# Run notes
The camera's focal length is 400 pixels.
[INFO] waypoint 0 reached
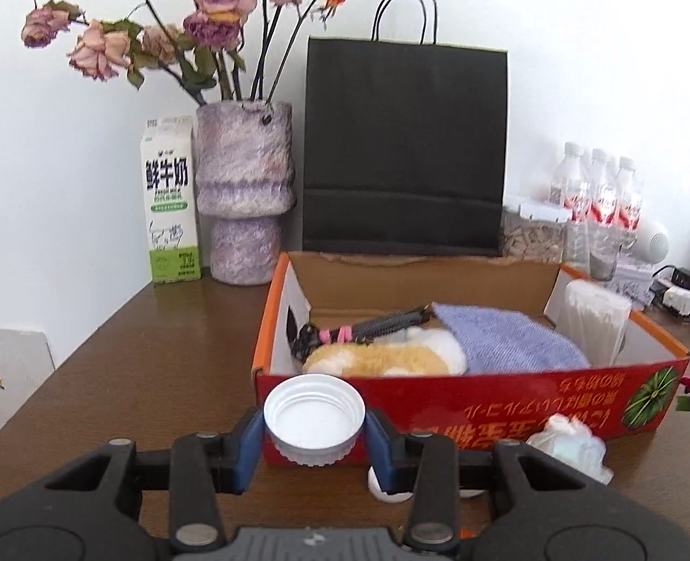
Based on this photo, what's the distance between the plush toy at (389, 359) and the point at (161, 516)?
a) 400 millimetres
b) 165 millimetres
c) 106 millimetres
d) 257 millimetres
b
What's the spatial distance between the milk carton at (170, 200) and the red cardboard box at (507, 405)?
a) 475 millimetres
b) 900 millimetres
a
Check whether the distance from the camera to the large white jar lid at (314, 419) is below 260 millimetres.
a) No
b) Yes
b
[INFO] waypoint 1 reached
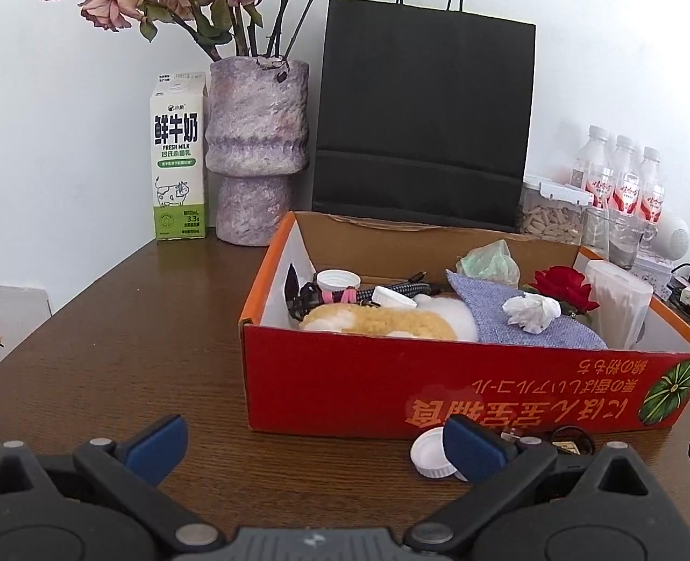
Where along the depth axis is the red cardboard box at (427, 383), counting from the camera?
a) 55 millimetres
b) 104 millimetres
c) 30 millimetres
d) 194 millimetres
d
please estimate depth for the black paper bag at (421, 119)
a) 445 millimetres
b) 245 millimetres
a
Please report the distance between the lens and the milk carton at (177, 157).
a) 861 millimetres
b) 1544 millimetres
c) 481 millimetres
c
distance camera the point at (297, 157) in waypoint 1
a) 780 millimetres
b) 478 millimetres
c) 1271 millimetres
b
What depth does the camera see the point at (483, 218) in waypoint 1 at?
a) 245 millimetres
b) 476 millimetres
b
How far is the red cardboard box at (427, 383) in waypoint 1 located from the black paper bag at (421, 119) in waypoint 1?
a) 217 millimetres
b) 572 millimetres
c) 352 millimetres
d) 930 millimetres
c
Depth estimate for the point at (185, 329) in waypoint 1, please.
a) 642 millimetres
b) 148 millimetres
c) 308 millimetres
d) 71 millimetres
c
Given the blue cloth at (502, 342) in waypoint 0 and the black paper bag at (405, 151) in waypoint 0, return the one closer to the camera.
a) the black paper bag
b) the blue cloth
b
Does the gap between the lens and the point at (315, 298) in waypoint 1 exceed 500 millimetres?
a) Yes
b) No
b
